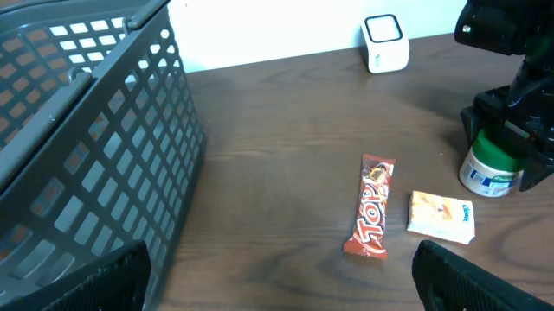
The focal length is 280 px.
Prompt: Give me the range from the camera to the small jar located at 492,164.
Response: About 35.4cm

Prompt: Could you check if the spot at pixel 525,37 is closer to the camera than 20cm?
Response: Nope

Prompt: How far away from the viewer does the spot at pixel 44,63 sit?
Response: About 45.0cm

